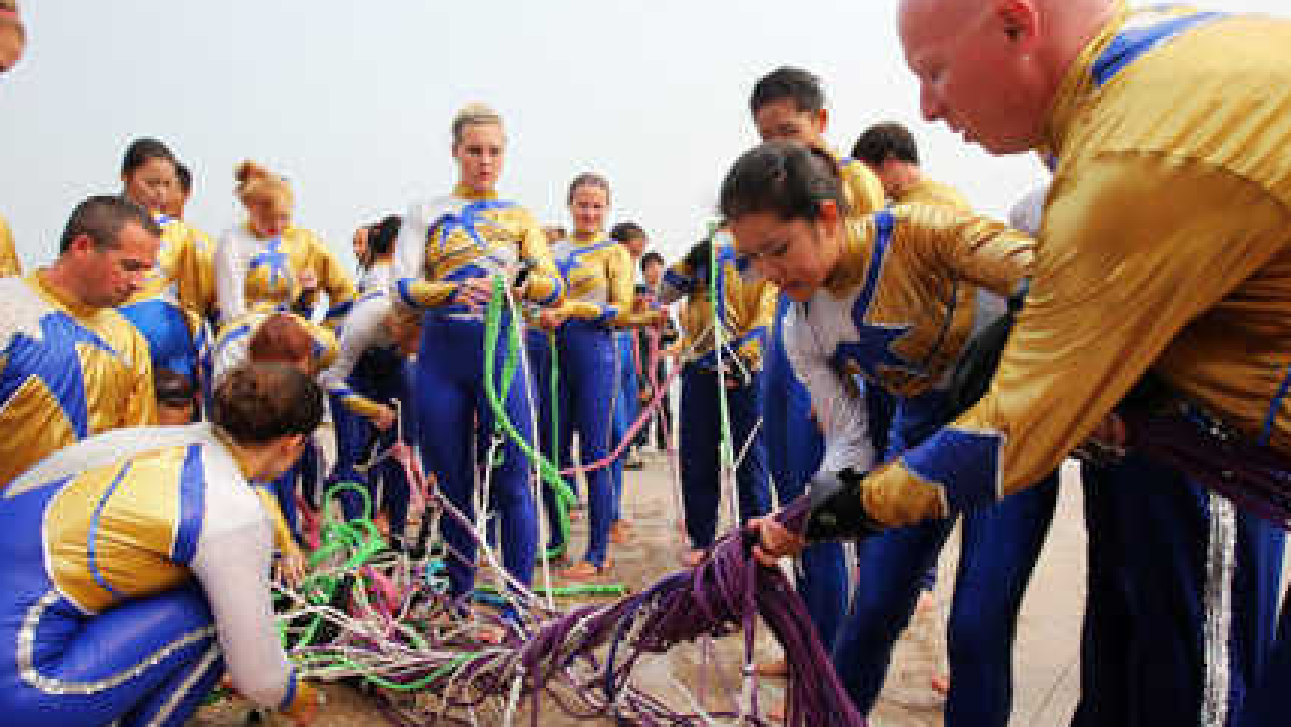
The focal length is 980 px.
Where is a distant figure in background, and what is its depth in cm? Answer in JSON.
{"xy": [453, 339], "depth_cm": 326.9}
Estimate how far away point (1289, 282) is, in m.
1.190
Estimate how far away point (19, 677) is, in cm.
184.2
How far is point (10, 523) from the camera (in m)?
1.908
